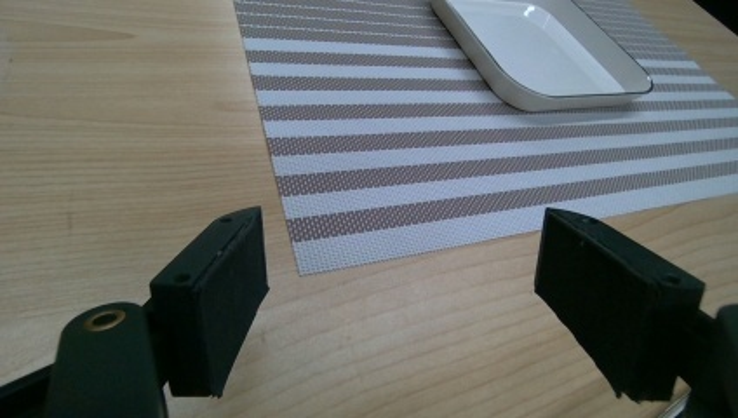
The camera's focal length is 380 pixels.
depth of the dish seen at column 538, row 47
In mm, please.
The dish seen at column 538, row 47 sits about 314mm away.

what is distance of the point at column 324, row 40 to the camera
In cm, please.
It's about 23.7cm away.

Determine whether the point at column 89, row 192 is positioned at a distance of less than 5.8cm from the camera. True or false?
false

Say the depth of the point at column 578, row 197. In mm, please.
Its depth is about 219mm.

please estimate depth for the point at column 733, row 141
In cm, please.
It's 32.2cm away.

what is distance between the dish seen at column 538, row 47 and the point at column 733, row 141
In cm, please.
My estimate is 18.8cm.

